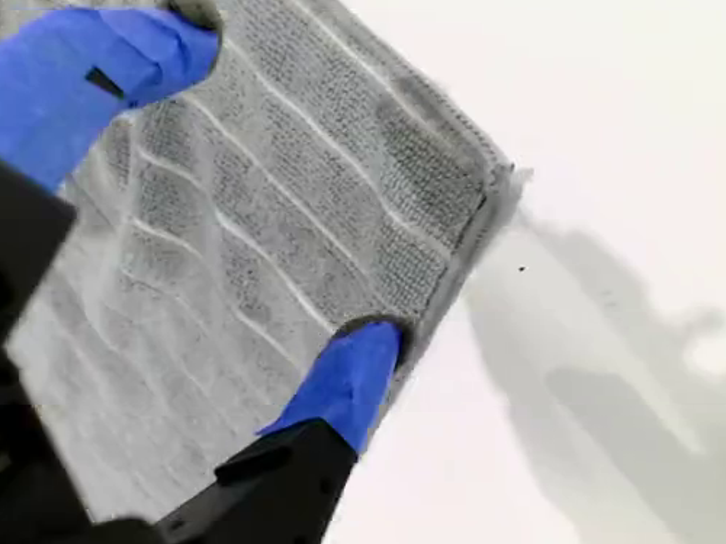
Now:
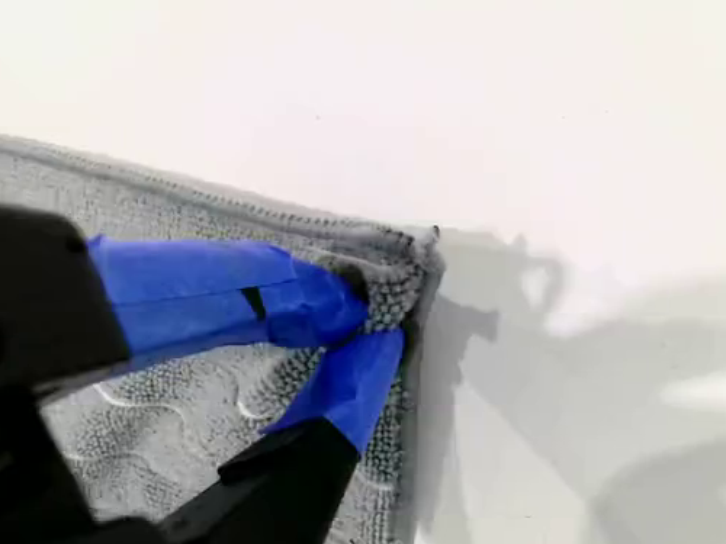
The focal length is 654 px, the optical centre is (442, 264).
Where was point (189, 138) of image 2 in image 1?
out of view
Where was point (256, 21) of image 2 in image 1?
out of view
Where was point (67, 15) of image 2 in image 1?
out of view
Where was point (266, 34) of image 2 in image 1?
out of view
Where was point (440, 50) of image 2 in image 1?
out of view
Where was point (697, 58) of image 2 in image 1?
out of view
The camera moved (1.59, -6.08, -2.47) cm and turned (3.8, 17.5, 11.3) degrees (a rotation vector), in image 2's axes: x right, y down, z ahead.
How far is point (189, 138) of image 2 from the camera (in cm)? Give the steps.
In image 1: out of view, so can't triangulate
Depth by eye ~ 16.6 cm
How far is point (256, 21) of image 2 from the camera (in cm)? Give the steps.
In image 1: out of view, so can't triangulate
Depth by eye ~ 15.5 cm
